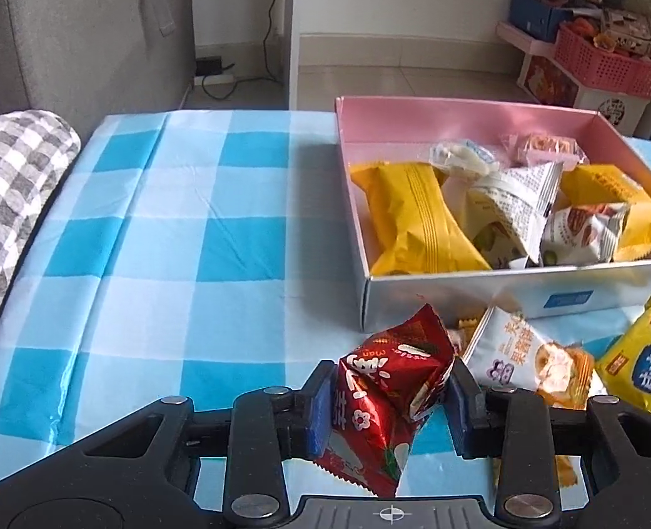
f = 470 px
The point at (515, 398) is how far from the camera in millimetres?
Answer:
93 mm.
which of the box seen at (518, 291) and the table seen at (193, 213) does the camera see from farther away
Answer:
The table.
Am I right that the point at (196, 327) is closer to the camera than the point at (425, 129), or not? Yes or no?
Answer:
Yes.
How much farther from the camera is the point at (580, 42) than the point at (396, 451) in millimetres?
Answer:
786 mm.
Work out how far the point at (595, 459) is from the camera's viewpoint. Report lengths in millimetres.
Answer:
74 mm.
